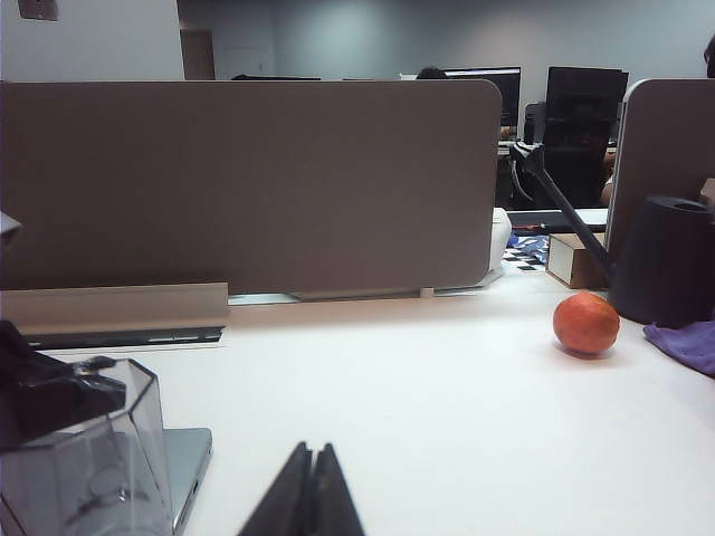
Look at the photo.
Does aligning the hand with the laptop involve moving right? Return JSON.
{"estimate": false}
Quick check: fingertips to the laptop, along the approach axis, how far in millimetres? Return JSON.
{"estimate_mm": 220}
